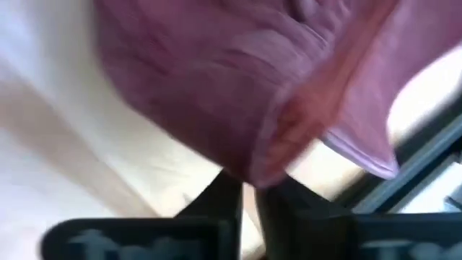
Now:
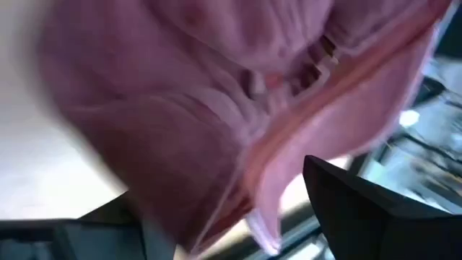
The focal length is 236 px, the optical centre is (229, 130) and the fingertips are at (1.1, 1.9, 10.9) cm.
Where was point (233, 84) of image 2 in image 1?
[278, 17]
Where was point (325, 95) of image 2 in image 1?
out of view
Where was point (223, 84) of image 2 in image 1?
[268, 21]
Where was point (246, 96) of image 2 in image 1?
[297, 22]
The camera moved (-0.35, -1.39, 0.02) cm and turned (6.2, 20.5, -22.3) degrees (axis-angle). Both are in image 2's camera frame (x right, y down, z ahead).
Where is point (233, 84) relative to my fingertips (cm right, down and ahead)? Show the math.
Same point in image 1: (278, 17)
Lens distortion: small
Corrected for the turn = (278, 17) rotated by (-6.2, -20.5, 22.3) degrees = (226, 59)
Parallax in y = 59 - 84 = -25 px
Pixels from centre = 59 - 130 = -71 px
Depth = (focal length × move down - pixels from centre × move ahead) / parallax = (236 × (-1.39) - (-71) × 0.02) / (-25) = (-328.04 - (-1.42)) / (-25) = -326.62 / (-25) = 13.1 cm
Right of the camera = (x - centre x) × depth / focal length = (233 - 229) × 13.1 / 236 = 0.2 cm
Down from the camera = (y - centre y) × depth / focal length = (84 - 130) × 13.1 / 236 = -2.6 cm
From the fingertips = (right, down, depth) - fingertips = (0.2, -2.6, 13.1) - (1.1, 1.9, 10.9) = (-0.9, -4.5, 2.2) cm
Would closing now pinch that exact spot? no
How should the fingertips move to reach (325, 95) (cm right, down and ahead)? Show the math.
Same point in image 1: out of view, so can't triangulate
Estimated depth ≈ 16.2 cm
Right of the camera = (x - centre x) × depth / focal length = (325 - 229) × 16.2 / 236 = 6.6 cm
Down from the camera = (y - centre y) × depth / focal length = (95 - 130) × 16.2 / 236 = -2.4 cm
From the fingertips = (right, down, depth) - fingertips = (6.6, -2.4, 16.2) - (1.1, 1.9, 10.9) = (5.5, -4.3, 5.3) cm
Would closing now pinch that exact spot? no
